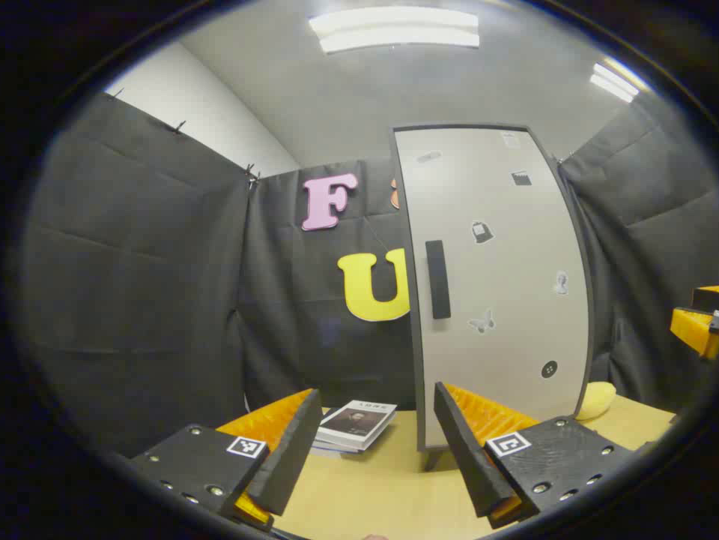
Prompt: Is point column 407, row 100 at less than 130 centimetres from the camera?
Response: No.

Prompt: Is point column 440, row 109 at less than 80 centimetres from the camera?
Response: No.

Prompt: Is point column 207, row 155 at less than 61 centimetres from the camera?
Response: No.

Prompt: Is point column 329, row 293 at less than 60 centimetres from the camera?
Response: No.

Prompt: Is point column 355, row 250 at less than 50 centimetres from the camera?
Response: No.

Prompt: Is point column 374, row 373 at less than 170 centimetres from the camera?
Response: Yes.

